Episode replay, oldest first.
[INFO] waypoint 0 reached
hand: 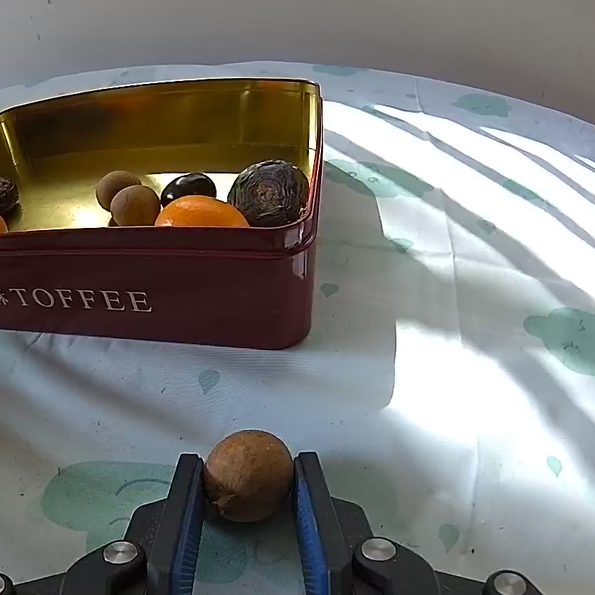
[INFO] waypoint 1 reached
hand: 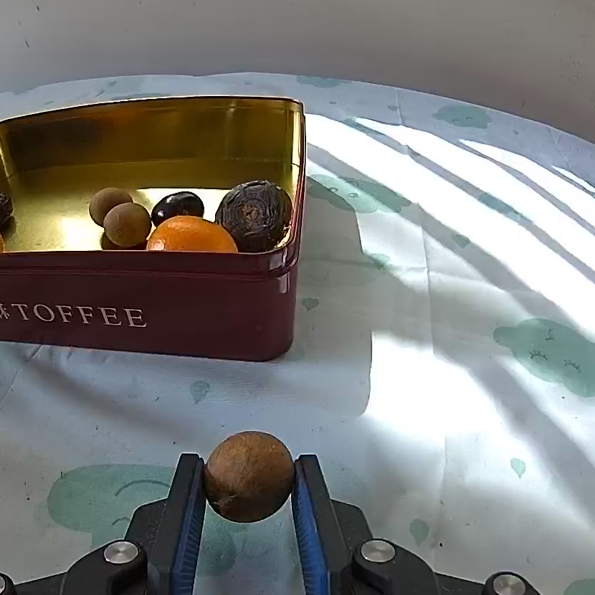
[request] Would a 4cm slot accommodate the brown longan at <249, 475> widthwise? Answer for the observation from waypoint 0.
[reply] Yep
